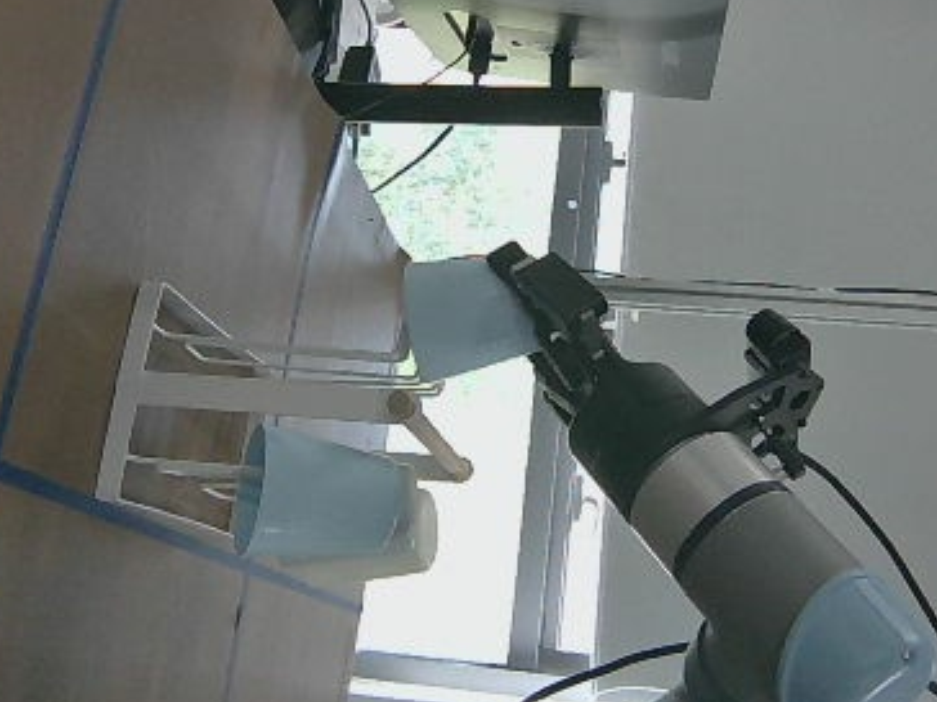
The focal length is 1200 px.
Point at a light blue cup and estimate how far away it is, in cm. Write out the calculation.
Position in the image: (310, 500)
Edge pixels: (240, 485), (397, 525)
Apparent size = √((397 - 240)² + (525 - 485)²) = 162 px
Physical size ≈ 9.3 cm
Depth = focal length × physical size / apparent size = 1200 × 9.3 / 162 = 68.9 cm
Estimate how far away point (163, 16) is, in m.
0.720
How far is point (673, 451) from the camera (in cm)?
55.8
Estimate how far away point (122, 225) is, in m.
0.687
